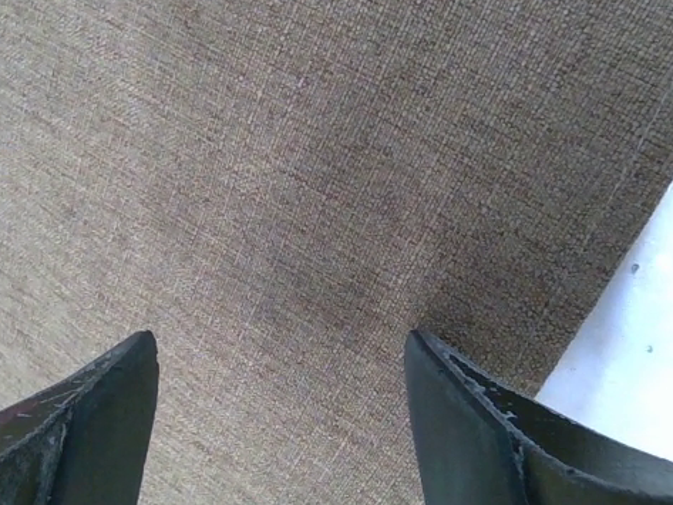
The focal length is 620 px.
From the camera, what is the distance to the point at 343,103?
0.459 ft

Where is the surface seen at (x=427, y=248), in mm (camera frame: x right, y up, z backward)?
(21, 1, -143)

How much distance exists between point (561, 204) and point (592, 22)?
0.115ft

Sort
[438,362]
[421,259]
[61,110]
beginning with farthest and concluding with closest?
[61,110] → [421,259] → [438,362]

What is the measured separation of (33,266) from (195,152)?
7.9cm

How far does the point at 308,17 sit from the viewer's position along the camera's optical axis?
13.7cm

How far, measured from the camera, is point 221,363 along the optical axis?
0.177 m

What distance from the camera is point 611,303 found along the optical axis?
5.18 inches

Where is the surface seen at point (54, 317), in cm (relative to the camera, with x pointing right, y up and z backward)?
(-9.4, -2.2, -19.9)

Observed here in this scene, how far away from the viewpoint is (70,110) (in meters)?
0.170

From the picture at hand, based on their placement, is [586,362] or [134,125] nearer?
[586,362]

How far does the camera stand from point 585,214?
0.421ft

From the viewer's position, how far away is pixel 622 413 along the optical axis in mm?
138

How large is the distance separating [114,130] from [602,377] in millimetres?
137

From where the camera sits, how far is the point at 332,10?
0.441 feet

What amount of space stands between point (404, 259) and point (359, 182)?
2.1 cm

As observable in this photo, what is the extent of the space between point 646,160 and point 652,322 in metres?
0.033

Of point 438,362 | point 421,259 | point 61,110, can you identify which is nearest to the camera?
point 438,362

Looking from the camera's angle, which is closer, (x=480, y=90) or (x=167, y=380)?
(x=480, y=90)

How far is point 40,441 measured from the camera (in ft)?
0.258

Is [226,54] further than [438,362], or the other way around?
[226,54]

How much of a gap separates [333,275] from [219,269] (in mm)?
34

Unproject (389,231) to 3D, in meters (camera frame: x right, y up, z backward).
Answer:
(0.012, 0.005, -0.145)
